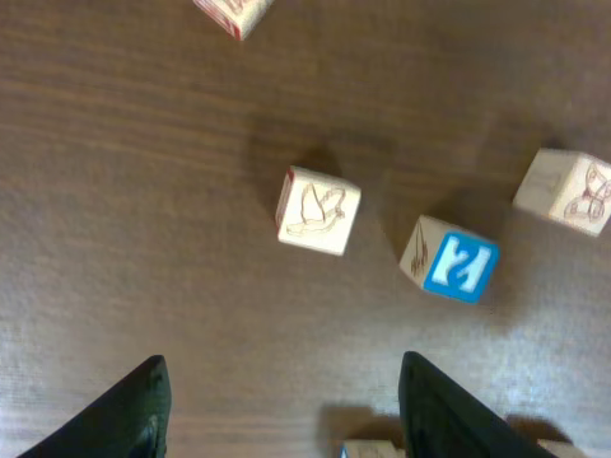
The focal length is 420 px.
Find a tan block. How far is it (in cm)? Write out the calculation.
Position in the image: (573, 185)
Edges: (557, 222), (587, 154)
Span in pixels = √((587 − 557)² + (222 − 154)²) = 74 px
True span ≈ 3.2 cm
Depth = focal length × true span / span in pixels = 420 × 3.2 / 74 = 18.2 cm
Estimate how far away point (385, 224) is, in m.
0.21
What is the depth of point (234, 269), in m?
0.21
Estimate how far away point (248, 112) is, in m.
0.20
